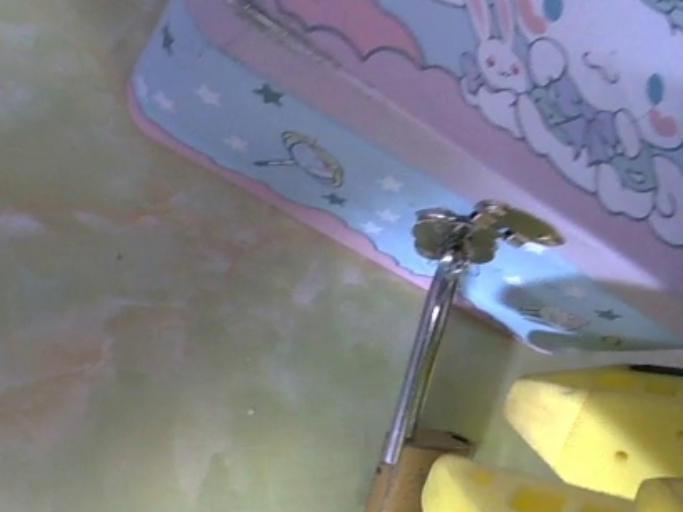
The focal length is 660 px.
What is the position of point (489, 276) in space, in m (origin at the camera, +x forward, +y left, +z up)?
(0.181, -0.040, -0.006)

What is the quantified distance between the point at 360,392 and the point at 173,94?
10.0cm

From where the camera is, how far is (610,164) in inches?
5.91

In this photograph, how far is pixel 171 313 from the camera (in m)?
0.17

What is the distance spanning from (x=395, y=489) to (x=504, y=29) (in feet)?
0.39

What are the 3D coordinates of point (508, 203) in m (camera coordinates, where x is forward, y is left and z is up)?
(0.143, -0.035, 0.011)

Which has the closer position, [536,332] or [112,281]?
[112,281]

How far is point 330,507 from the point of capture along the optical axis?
18.4 centimetres

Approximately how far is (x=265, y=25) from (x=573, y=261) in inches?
3.53

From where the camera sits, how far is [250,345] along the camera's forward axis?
17.9 cm

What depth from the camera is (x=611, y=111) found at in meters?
0.15

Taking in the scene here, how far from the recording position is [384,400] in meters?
0.20

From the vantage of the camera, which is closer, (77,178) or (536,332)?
(77,178)

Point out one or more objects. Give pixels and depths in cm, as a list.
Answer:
- hasp (469,236): 15.7 cm

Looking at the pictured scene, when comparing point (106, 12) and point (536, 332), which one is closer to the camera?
point (106, 12)

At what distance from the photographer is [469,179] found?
0.14 m

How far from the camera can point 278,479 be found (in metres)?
0.18

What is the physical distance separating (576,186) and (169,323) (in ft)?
0.34
